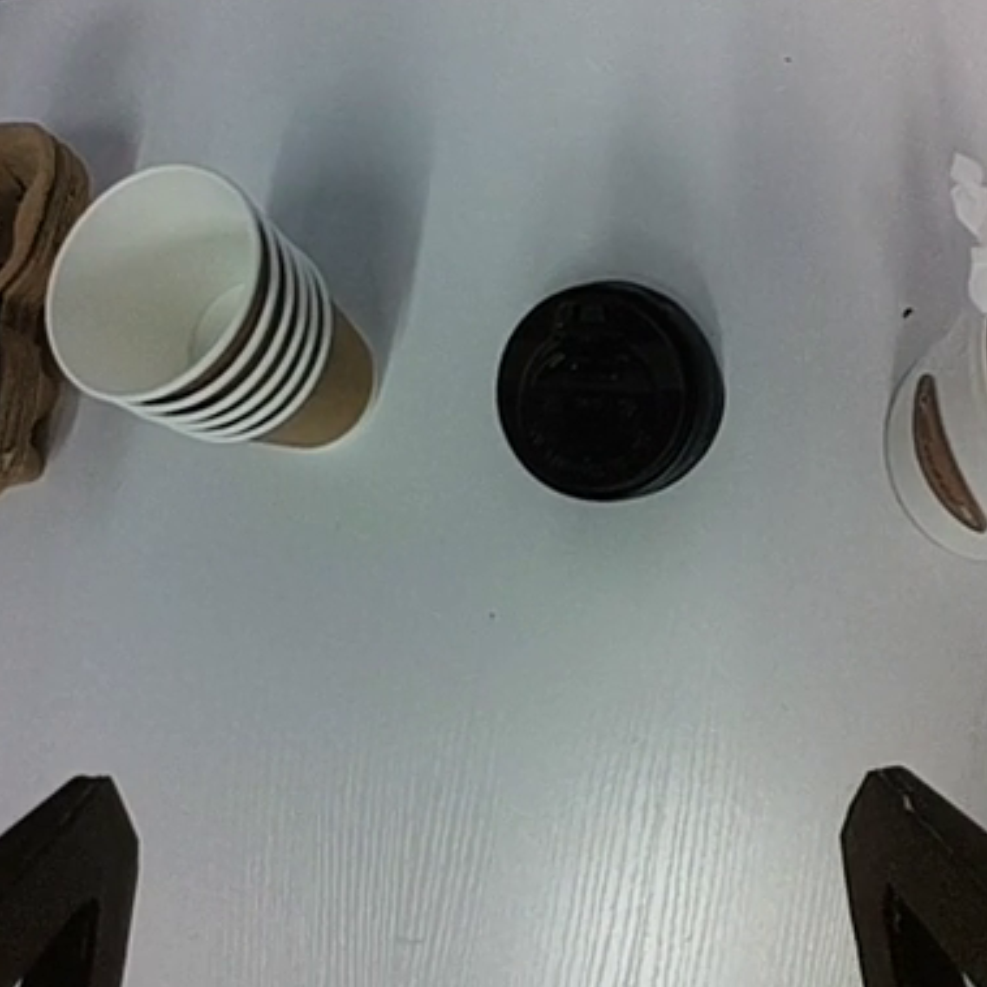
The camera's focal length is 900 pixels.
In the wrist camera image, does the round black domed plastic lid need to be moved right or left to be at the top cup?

Left.

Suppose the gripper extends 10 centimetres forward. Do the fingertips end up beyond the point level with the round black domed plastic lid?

No.

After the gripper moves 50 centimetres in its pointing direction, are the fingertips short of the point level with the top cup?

No.

